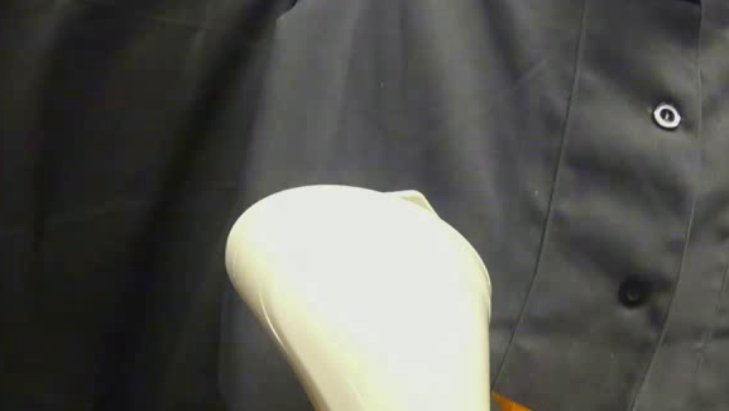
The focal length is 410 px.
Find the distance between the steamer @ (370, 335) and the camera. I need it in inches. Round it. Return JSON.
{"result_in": 4}
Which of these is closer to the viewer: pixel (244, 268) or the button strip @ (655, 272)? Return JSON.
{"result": "pixel (244, 268)"}
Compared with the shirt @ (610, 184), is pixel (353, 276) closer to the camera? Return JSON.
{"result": true}
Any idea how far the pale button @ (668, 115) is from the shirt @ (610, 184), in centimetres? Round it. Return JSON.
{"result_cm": 5}
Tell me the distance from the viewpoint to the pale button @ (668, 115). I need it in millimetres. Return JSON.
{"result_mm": 156}
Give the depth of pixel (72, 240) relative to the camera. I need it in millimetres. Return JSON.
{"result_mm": 506}
